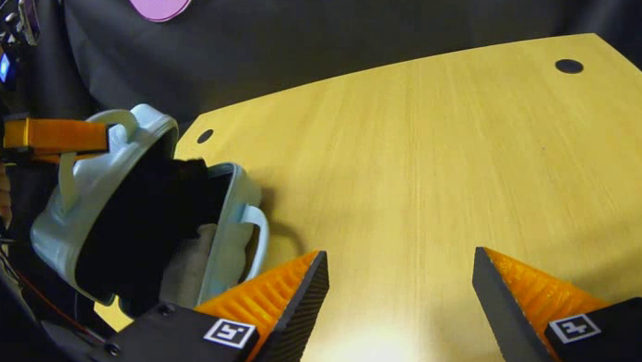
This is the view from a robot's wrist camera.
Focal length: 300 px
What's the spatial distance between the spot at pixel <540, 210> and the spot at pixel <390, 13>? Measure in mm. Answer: About 532 mm.
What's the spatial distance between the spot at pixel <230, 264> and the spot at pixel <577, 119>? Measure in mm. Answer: About 521 mm.
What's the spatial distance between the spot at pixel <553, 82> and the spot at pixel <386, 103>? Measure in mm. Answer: About 311 mm.
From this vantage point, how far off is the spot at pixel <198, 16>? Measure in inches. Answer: About 23.9 in.
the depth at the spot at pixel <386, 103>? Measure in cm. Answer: About 51.9 cm.
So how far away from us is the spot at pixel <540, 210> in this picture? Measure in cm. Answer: About 25.8 cm.
